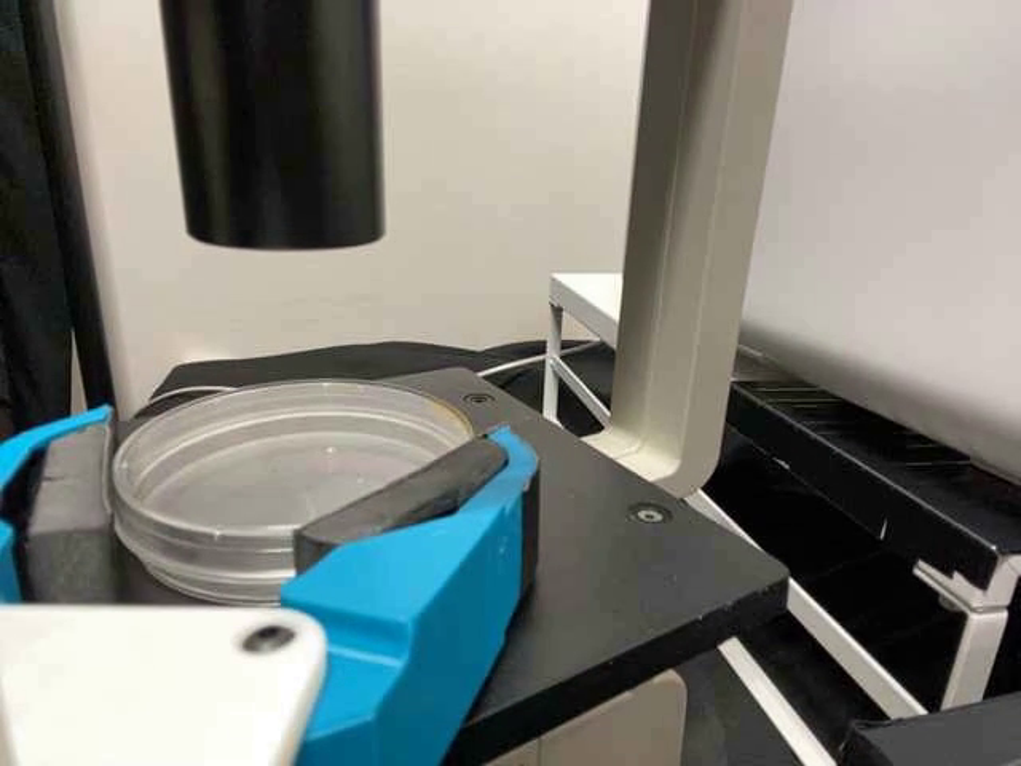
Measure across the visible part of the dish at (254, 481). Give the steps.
Actual span ≈ 8.2 cm
Opposite edges: (143, 567), (362, 383)
Span in pixels = √((362 - 143)² + (567 - 383)²) = 286 px
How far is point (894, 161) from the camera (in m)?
0.296
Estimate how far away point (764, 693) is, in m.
0.383
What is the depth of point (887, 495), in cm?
29.0
